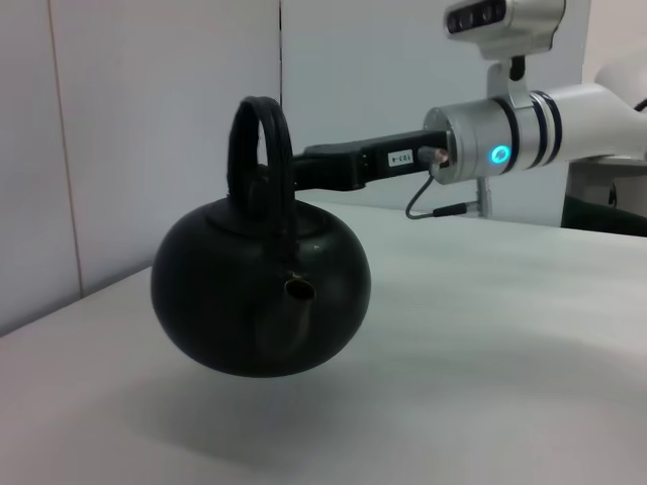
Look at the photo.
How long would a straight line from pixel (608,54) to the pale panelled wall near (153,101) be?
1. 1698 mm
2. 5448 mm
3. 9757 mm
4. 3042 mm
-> 1. 1698 mm
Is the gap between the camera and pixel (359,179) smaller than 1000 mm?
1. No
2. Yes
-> 2. Yes
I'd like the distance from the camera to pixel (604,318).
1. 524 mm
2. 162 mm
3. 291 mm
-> 1. 524 mm
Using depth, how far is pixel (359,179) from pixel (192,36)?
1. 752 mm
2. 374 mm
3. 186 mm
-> 2. 374 mm
